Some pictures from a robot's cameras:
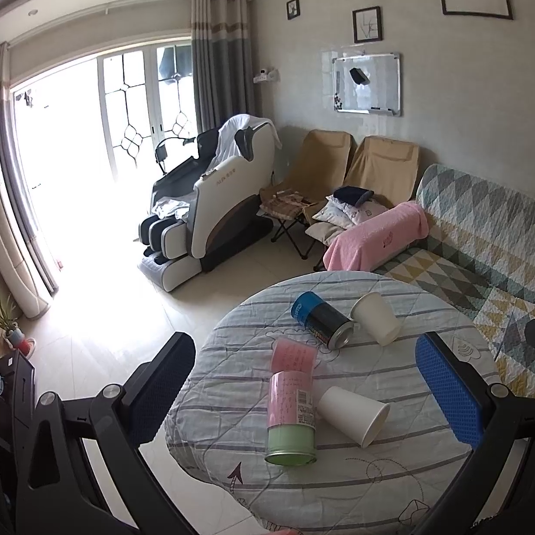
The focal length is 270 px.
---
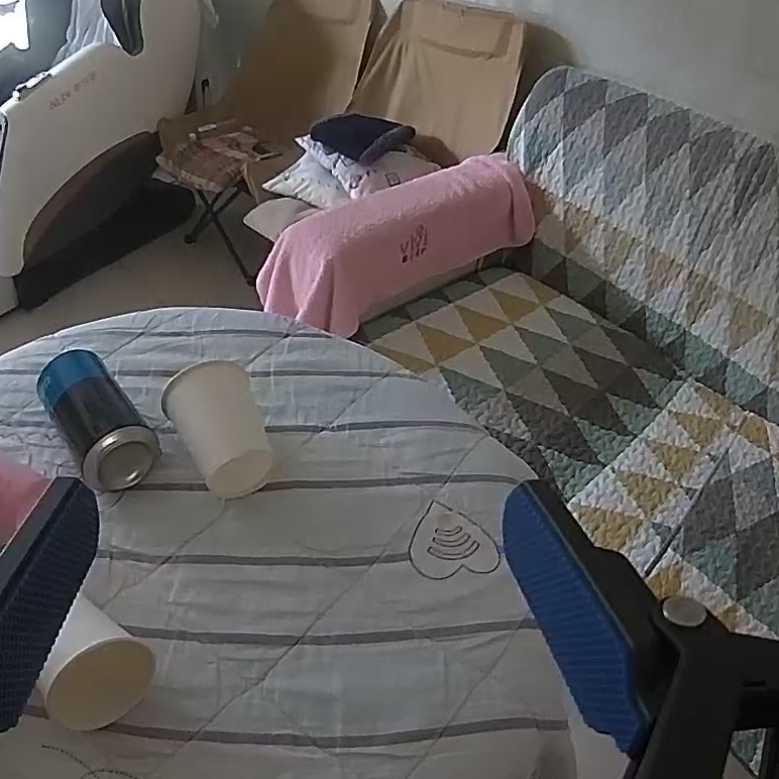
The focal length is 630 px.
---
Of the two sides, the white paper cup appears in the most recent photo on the left.
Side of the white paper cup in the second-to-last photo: right.
